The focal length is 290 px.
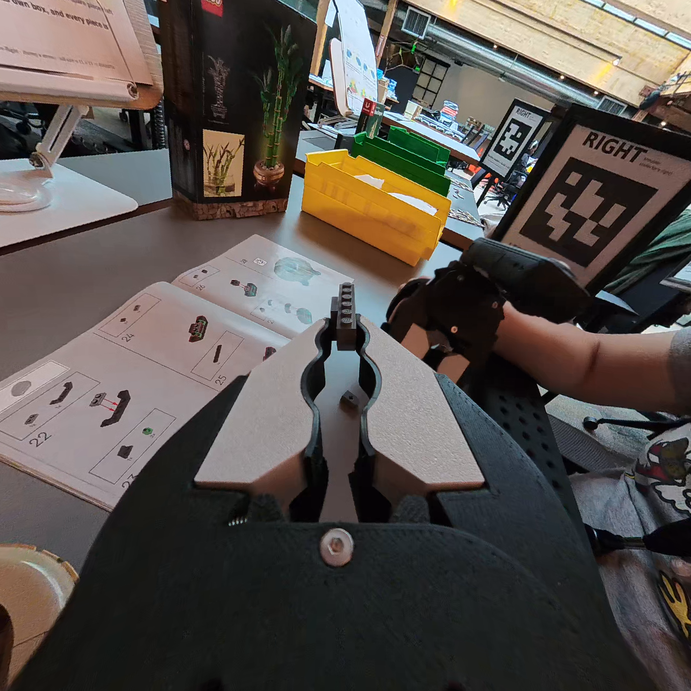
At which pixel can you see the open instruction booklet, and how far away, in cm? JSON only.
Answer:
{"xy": [149, 355], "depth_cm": 25.1}

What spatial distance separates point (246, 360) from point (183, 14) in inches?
14.55

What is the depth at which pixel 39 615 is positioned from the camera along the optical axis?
0.105m

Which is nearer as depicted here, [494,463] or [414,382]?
[494,463]

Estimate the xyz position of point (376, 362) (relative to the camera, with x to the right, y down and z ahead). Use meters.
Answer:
(0.011, 0.006, 0.101)

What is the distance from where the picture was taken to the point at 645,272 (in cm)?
117.3

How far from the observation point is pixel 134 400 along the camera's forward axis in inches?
8.75

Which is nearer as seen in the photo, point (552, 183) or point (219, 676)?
point (219, 676)

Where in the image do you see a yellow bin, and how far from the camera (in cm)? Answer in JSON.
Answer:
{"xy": [374, 213], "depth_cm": 54.8}

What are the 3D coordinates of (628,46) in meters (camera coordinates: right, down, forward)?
(4.572, -4.828, 4.689)

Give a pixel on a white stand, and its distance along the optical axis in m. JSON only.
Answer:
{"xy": [37, 187], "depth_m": 0.356}

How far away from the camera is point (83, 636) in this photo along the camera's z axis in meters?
0.044

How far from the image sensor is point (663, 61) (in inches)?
183.74

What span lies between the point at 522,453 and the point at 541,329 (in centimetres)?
38.9

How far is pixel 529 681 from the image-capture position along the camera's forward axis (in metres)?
0.037

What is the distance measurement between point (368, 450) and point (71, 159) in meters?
0.646

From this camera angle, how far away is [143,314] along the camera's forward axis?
27.3cm

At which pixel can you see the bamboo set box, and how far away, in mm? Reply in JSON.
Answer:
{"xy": [231, 112], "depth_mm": 385}

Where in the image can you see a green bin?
(403, 157)

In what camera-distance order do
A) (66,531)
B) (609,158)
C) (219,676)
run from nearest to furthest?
1. (219,676)
2. (66,531)
3. (609,158)

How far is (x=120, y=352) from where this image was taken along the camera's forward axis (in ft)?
0.804

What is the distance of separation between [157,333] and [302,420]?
24.8cm
